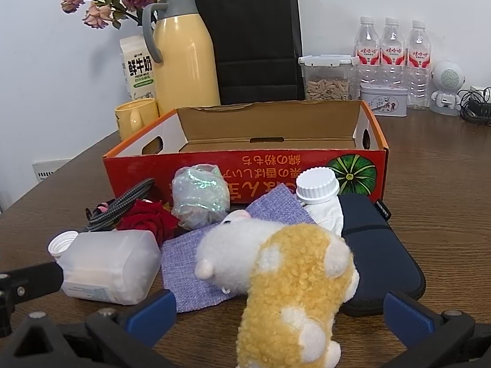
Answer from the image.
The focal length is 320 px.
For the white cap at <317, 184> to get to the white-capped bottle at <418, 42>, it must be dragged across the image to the right.
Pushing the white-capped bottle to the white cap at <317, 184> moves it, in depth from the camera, closer
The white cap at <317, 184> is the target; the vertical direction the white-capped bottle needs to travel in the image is down.
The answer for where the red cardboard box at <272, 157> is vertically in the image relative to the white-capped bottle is down.
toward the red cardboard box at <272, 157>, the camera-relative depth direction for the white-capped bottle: closer
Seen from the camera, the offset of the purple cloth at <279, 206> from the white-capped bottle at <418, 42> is 32.6 centimeters to the left, 40.2 centimeters down and 33.4 centimeters back.
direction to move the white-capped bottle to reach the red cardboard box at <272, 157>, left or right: left
